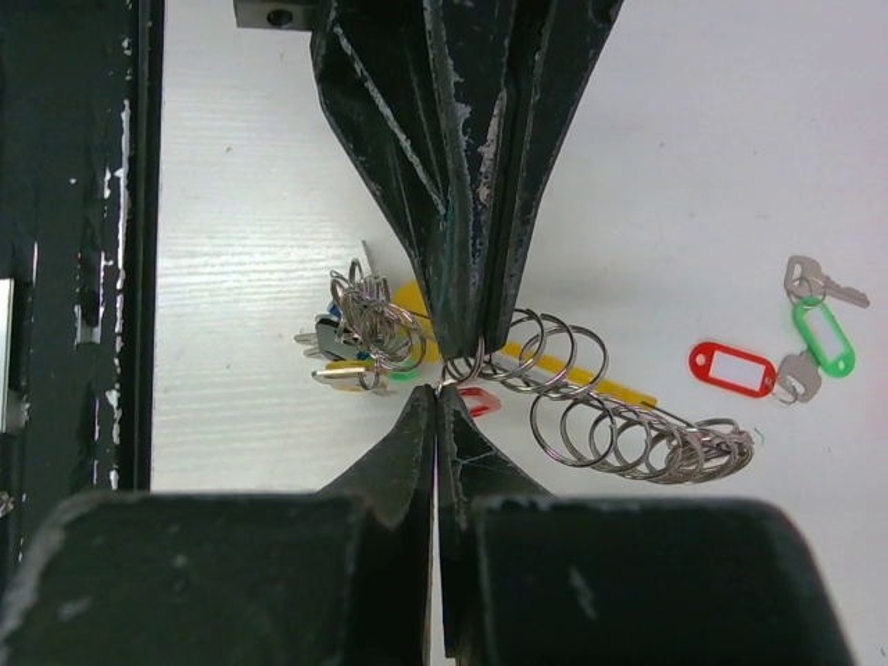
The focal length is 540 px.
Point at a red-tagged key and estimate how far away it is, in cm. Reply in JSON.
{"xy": [716, 364], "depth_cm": 28.5}
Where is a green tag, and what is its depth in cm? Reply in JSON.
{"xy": [819, 326], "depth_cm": 29.5}
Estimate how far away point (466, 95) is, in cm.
9.3
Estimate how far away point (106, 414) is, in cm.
24.4
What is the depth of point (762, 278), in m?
0.30
